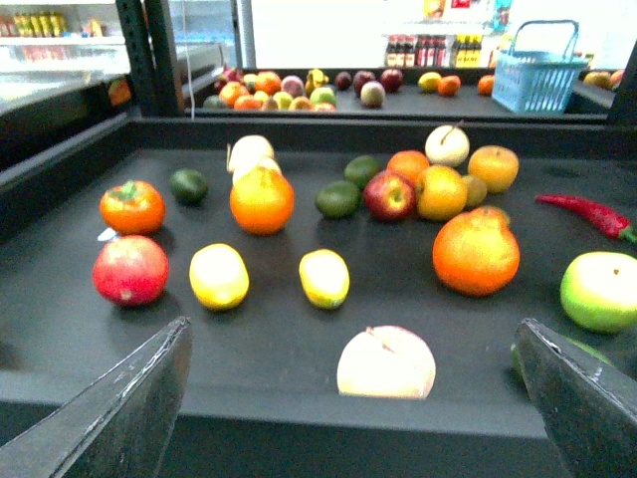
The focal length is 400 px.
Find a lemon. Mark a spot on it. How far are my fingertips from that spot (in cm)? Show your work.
Where the fingertips would meet: at (349, 332), depth: about 10.0 cm
Lemon: at (324, 279), depth: about 45.6 cm
Ahead = object depth - fingertip depth = 45.6 - 10.0 = 35.6 cm
Right of the fingertips: about 0.0 cm
Down from the fingertips: about 1.8 cm
Distance = sqrt(ahead^2 + right^2 + down^2) = sqrt(35.6^2 + 0.0^2 + 1.8^2) = 35.6 cm
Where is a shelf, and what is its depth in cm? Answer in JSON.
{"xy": [258, 349], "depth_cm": 41.4}
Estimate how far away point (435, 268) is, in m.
0.507
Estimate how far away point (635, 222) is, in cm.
64.2
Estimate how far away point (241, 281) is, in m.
0.458
